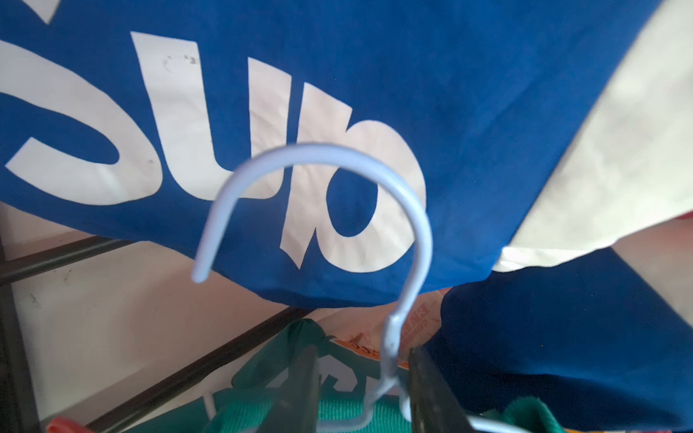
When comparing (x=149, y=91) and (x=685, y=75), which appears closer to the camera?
(x=685, y=75)

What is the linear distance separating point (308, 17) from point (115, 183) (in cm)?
13.5

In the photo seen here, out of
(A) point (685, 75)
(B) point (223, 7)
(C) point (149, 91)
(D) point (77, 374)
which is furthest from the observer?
(D) point (77, 374)

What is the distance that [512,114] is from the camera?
83 millimetres

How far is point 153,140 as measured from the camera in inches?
5.50

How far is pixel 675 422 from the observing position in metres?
0.118

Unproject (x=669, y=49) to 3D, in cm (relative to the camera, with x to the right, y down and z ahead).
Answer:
(7.6, -3.7, 5.9)

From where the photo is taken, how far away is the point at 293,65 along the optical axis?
11.0 cm

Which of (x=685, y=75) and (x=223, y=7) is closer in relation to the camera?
(x=685, y=75)

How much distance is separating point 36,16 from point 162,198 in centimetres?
8.5

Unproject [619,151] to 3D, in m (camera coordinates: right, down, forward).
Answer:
(0.079, -0.018, 0.074)

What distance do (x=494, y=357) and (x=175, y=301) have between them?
32.5 cm

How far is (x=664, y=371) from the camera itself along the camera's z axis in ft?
0.375

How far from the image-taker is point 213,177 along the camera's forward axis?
161mm

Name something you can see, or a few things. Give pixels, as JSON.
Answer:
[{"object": "pale blue wire hanger", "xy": [319, 154]}]

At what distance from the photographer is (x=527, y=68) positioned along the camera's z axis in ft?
0.244

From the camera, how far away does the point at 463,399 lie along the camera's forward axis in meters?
0.218

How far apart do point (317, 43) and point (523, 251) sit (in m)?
0.112
